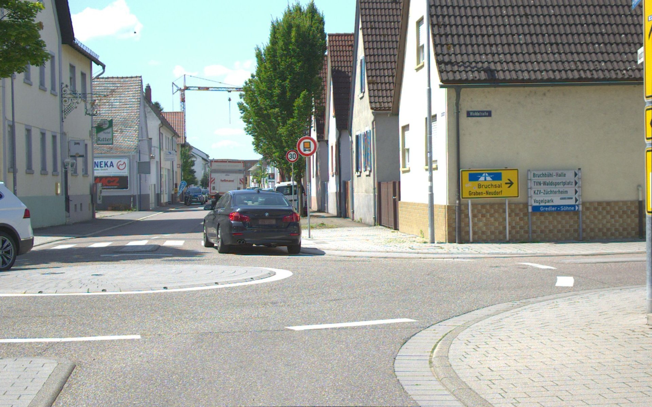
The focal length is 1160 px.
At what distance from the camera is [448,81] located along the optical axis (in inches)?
1137

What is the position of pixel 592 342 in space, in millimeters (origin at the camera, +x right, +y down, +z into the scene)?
(2460, 1299, 10655)

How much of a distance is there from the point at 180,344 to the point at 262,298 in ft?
13.2

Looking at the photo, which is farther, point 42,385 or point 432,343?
point 432,343

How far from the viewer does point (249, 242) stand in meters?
25.4

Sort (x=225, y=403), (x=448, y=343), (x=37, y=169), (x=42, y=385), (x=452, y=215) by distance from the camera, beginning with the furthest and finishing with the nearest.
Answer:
(x=37, y=169), (x=452, y=215), (x=448, y=343), (x=42, y=385), (x=225, y=403)

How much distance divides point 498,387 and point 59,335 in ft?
16.1

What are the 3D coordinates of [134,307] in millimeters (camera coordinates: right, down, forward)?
(-2264, 1283, 13935)

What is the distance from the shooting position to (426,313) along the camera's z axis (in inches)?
523

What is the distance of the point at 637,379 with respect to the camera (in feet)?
28.5

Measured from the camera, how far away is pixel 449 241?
2778 cm

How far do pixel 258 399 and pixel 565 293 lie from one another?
8217 mm

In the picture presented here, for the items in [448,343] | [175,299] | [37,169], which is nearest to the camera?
[448,343]

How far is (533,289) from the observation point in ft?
52.6

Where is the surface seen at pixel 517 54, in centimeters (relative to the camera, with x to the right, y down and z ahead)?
(467, -347, 2807)

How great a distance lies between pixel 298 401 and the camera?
8.07 m

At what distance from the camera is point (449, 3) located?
95.5 ft

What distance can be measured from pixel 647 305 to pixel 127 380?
6.75 m

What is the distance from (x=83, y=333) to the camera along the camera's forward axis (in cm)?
1157

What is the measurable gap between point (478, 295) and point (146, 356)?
6.11 m

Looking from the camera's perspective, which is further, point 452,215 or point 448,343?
point 452,215

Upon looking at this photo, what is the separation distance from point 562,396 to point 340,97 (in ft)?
171

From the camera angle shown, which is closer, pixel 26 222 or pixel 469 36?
pixel 26 222
